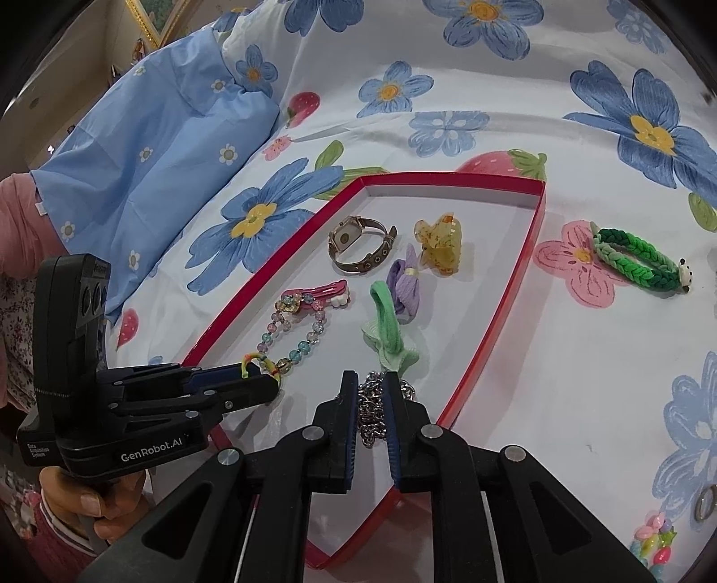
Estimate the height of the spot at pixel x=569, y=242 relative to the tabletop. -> approximately 0.0 inches
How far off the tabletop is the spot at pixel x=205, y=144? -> approximately 6.4 inches
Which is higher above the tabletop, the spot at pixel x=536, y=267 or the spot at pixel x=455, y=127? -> the spot at pixel x=455, y=127
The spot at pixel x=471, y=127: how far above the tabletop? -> approximately 1.2 inches
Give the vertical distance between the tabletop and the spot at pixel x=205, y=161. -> approximately 5.1 inches
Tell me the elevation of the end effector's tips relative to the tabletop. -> approximately 1.1 inches
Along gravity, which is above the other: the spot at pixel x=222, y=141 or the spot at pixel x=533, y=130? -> the spot at pixel x=222, y=141
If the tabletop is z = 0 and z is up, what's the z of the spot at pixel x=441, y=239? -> approximately 0.8 inches
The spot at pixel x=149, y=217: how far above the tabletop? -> approximately 4.7 inches
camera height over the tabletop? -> approximately 5.6 inches
